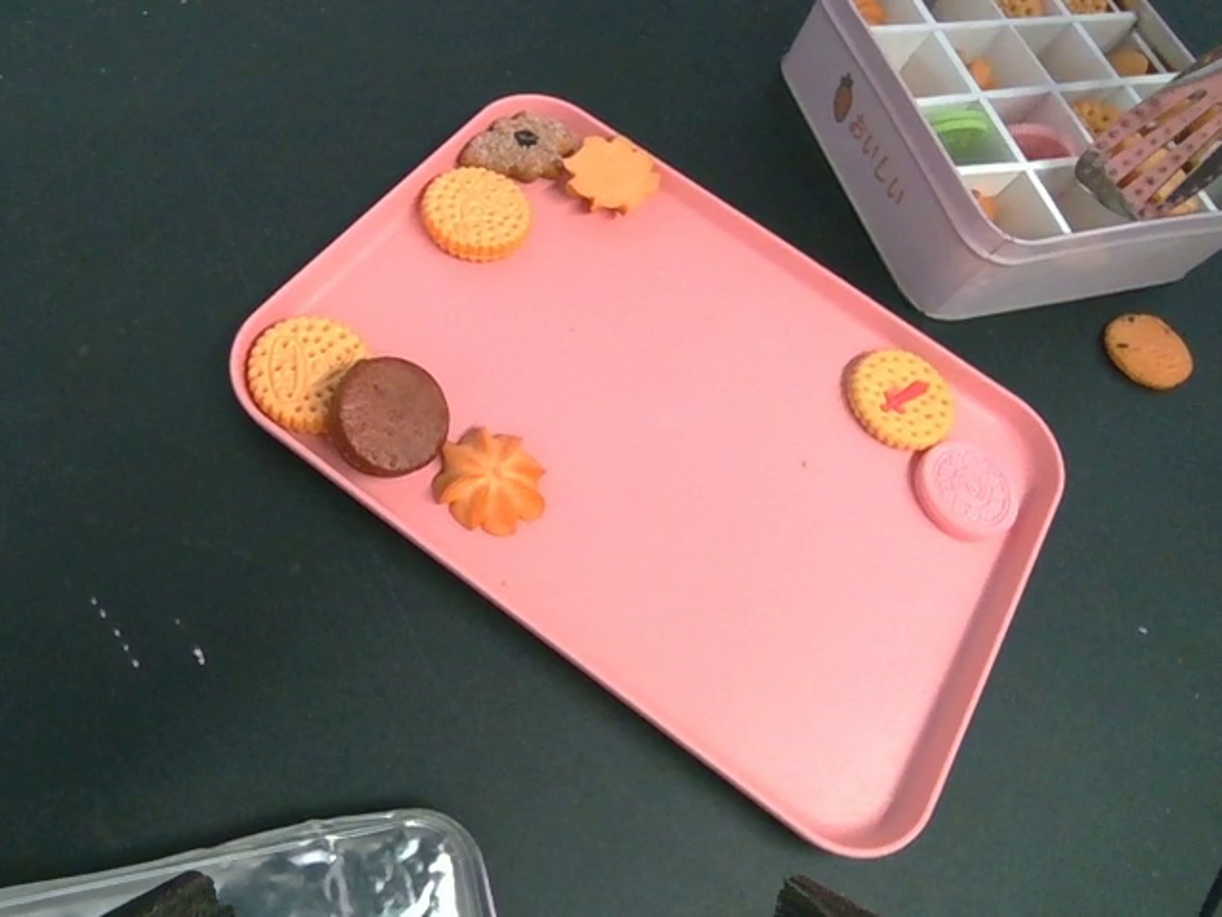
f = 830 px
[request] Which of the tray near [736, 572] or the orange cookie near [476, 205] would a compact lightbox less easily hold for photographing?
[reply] the tray
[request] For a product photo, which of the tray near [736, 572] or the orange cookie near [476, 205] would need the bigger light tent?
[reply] the tray
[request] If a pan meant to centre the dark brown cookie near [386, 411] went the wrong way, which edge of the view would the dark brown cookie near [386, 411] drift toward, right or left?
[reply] left
